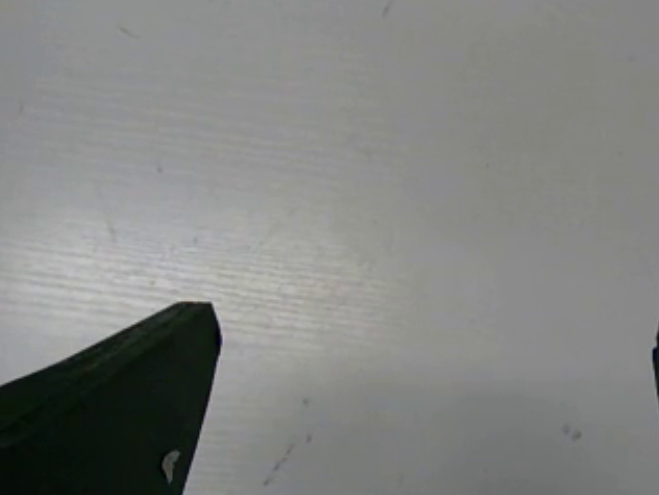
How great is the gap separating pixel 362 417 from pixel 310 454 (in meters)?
0.027

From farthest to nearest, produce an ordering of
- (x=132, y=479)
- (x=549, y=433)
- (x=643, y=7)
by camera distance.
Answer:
(x=643, y=7) → (x=549, y=433) → (x=132, y=479)

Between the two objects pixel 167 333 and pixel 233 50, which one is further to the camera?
pixel 233 50

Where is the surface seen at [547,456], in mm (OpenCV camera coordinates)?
(97, 93, 353)

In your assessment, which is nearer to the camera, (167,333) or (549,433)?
(167,333)

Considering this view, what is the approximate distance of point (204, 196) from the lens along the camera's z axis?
1.218 feet

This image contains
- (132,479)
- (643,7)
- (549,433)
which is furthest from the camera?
(643,7)

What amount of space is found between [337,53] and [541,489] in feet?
0.712

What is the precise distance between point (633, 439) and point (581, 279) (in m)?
0.076

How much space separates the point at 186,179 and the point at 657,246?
0.216 metres

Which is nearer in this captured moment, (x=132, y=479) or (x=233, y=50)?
(x=132, y=479)

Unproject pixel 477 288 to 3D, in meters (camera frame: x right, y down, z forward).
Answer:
(0.067, 0.018, 0.363)

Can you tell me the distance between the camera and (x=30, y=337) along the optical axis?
0.365m

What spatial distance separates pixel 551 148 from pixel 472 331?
9.3cm

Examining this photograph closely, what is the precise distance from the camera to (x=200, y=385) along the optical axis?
0.503 ft

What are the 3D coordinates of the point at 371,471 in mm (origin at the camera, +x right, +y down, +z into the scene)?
(18, 96, 354)

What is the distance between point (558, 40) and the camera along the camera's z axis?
0.378 metres

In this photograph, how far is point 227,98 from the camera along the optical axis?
377 mm

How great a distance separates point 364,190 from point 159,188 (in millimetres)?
89

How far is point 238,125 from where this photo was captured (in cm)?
37.5

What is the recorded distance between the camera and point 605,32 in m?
0.378

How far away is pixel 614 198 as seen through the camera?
0.367m

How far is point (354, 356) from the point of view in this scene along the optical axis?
1.183 feet
